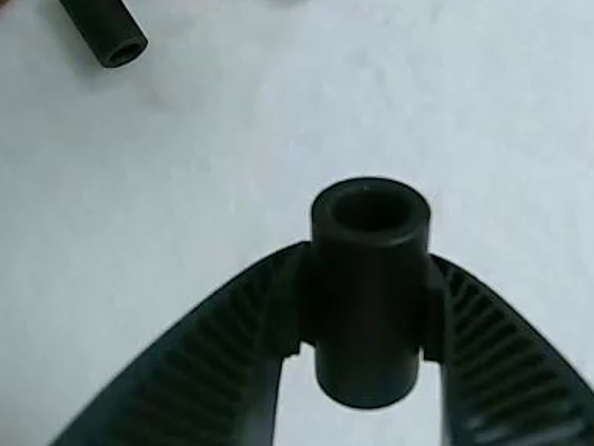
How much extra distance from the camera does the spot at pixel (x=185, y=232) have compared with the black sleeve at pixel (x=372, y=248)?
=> 136 mm
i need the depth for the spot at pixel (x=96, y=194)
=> 257 mm
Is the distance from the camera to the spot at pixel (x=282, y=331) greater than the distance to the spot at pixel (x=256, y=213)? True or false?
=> False
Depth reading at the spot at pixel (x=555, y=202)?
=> 255 mm
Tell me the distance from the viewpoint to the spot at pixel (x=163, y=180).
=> 257 mm
